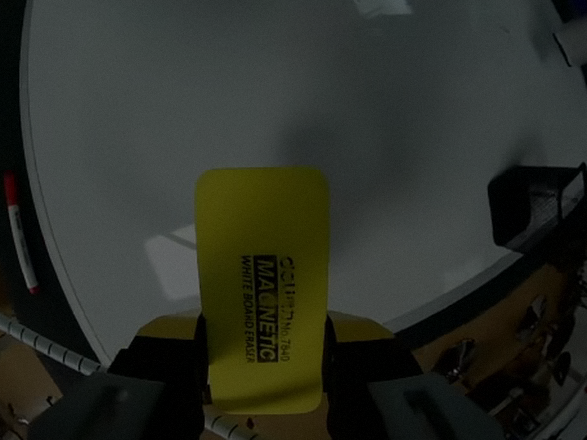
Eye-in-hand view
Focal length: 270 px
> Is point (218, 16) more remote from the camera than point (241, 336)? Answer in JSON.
{"value": true}
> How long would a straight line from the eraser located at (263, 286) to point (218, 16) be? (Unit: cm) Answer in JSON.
{"value_cm": 22.4}
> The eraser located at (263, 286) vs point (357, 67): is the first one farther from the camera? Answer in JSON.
{"value": false}
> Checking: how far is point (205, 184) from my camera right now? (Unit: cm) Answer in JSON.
{"value_cm": 8.7}
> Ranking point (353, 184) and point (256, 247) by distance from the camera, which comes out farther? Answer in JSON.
{"value": "point (353, 184)"}
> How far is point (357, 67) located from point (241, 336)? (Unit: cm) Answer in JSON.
{"value_cm": 21.4}
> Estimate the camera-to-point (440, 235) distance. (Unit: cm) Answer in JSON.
{"value_cm": 23.1}
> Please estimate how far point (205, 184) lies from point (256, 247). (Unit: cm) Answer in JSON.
{"value_cm": 2.7}
